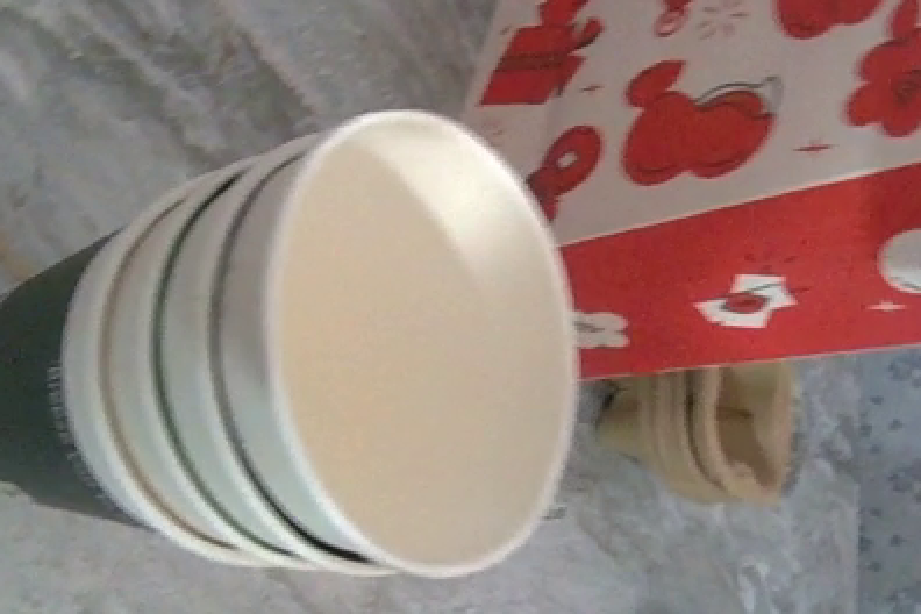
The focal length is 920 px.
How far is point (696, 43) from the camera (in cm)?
35.6
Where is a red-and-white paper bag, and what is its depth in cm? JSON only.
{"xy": [822, 96], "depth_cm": 30.4}
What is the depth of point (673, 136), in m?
0.341
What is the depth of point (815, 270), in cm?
33.3
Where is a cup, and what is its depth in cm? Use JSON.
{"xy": [454, 354], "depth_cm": 19.9}
